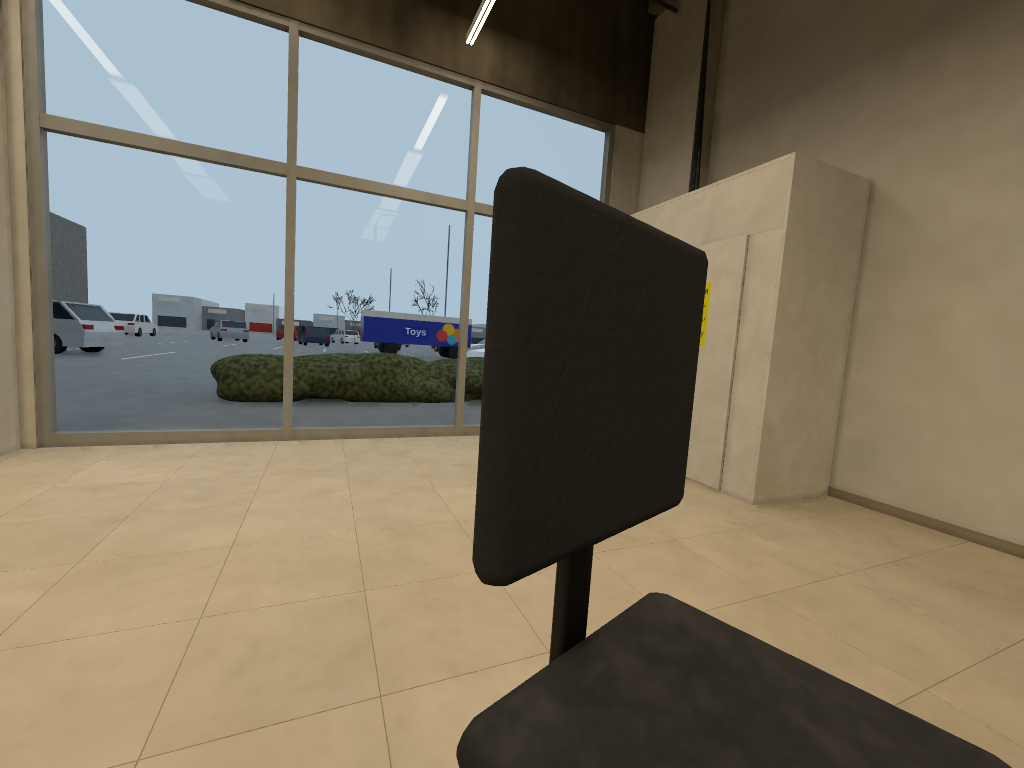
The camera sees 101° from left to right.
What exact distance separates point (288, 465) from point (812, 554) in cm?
380.8

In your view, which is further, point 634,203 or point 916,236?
point 634,203

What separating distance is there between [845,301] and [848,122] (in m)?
1.56

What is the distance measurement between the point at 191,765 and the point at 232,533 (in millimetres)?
1430

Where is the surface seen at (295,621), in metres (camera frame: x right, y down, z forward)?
(-0.842, 0.923, 1.653)

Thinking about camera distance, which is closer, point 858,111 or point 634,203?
point 858,111

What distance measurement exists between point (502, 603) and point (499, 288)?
179.9 cm

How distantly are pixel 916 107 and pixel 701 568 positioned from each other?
379.9 centimetres

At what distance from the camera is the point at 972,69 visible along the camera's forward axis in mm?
2928

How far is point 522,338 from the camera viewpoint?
392 millimetres

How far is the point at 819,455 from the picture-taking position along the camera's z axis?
141.57 inches

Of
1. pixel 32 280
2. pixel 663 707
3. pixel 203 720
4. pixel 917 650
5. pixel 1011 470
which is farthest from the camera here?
pixel 32 280

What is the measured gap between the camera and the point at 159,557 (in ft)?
6.69

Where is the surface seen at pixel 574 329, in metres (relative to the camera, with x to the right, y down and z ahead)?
(0.065, -0.056, 0.439)

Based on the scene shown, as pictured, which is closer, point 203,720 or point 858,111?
point 203,720

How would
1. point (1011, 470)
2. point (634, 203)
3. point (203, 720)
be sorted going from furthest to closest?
point (634, 203), point (1011, 470), point (203, 720)

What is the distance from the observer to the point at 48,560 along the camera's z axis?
1953mm

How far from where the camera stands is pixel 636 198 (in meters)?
5.67

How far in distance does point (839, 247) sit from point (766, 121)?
1812 mm

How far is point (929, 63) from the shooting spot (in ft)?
10.30

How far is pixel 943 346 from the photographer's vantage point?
3033mm

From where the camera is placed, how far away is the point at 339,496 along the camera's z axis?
9.671 ft

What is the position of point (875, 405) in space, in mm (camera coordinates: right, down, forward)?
(2907, 172, 3399)
